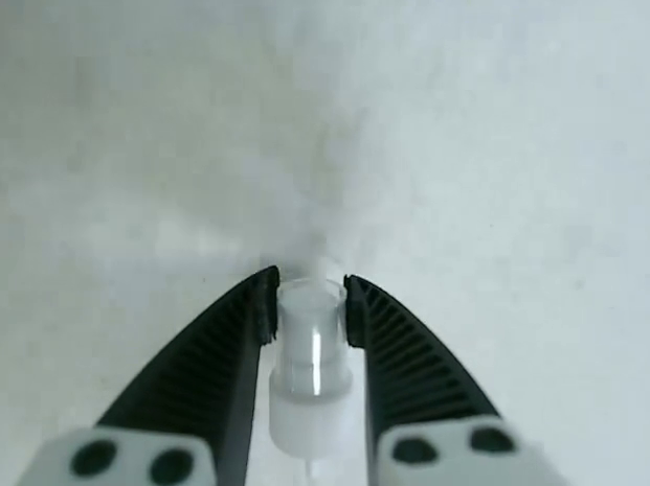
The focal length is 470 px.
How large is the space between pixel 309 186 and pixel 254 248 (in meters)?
0.028

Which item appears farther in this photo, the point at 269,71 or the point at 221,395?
the point at 269,71

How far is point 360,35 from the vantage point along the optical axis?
131 millimetres

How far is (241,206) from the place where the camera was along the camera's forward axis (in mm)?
151

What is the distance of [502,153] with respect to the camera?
14.4 cm

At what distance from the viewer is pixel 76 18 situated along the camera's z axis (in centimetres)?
12.9

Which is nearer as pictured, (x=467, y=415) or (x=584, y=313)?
(x=467, y=415)

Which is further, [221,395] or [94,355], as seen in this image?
[94,355]

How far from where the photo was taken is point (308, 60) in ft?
0.438

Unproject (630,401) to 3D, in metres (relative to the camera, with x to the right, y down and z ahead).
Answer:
(0.117, 0.061, 0.178)

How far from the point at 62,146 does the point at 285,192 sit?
6.7cm

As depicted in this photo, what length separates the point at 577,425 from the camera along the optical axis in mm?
182

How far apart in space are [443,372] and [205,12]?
0.362ft

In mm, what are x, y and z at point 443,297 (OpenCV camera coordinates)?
(41, 19, 163)

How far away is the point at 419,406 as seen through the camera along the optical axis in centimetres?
9.1

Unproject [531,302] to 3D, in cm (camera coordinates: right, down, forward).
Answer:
(7.1, 2.1, 16.1)

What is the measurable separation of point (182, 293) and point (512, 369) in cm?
12.1

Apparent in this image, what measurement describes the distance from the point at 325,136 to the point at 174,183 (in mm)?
49

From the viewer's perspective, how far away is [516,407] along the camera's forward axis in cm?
17.9

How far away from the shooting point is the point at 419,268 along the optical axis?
159 mm

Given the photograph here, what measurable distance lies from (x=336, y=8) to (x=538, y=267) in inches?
4.07
